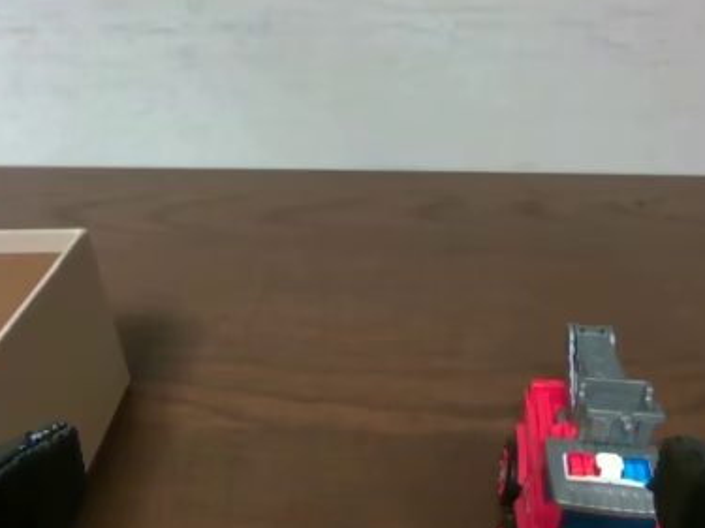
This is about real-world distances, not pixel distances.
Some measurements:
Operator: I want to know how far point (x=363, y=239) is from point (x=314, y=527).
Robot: About 259mm
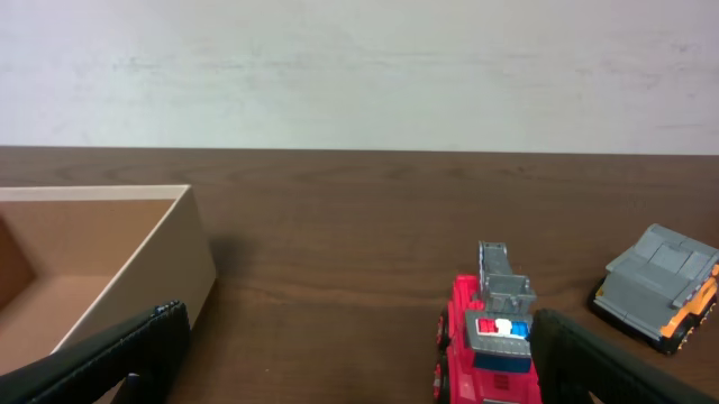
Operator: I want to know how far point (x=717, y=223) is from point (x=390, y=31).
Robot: About 463mm
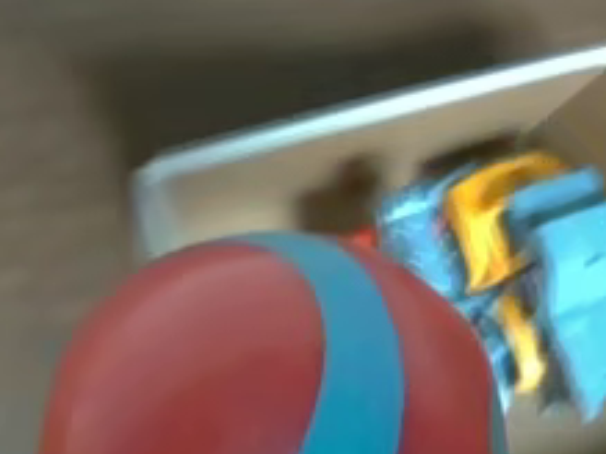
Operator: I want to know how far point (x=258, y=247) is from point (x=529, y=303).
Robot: About 271mm
